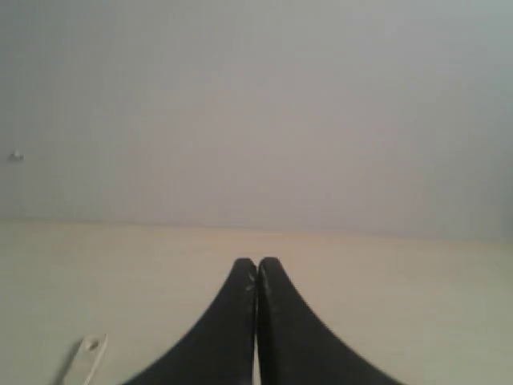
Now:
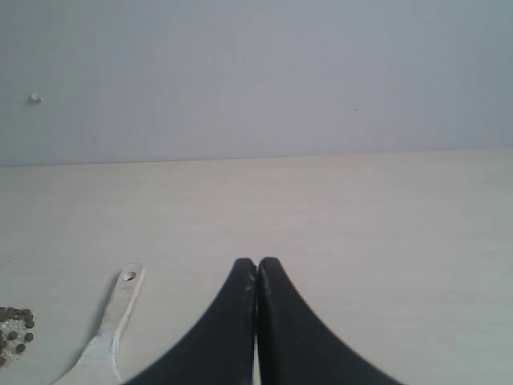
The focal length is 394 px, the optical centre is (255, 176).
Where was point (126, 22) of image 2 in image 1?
[119, 93]
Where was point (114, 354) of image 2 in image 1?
out of view
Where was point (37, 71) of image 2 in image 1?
[24, 129]
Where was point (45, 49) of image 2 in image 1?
[36, 109]
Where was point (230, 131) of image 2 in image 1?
[206, 200]
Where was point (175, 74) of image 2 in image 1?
[160, 144]
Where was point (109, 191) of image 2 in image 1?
[79, 252]
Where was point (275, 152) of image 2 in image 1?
[248, 224]
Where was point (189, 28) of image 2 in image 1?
[178, 104]
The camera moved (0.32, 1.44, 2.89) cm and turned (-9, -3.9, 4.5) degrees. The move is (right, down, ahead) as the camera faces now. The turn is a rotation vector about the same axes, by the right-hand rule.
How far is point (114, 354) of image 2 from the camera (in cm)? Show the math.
Match in image 1: out of view, so can't triangulate
Depth: about 34.8 cm
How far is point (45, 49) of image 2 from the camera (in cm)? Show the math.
Match in image 1: (36, 109)
Lens distortion: small
Without the rotation = (36, 109) rotated by (9, 3.9, -4.5) degrees = (56, 63)
Disparity in y = 63 - 49 = 14 px
Pixels from centre = 63 - 176 = -113 px
Depth = (focal length * move down - pixels from centre * move ahead) / disparity = (394 * 1.44 - (-113) * 2.89) / 14 = (567.36 - (-326.57)) / 14 = 893.93 / 14 = 63.9 cm
